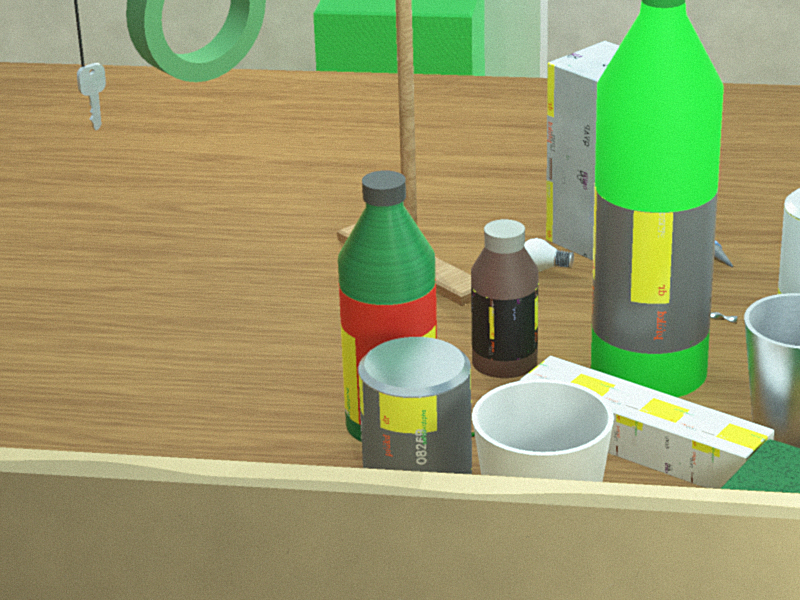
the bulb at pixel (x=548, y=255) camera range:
1.59 m
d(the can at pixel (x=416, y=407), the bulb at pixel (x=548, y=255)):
0.38 m
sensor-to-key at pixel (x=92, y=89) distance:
1.34 m
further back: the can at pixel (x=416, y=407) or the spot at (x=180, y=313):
the spot at (x=180, y=313)
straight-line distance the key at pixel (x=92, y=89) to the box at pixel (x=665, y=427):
0.46 m
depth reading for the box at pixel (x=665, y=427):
1.33 m
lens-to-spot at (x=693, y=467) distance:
1.33 m
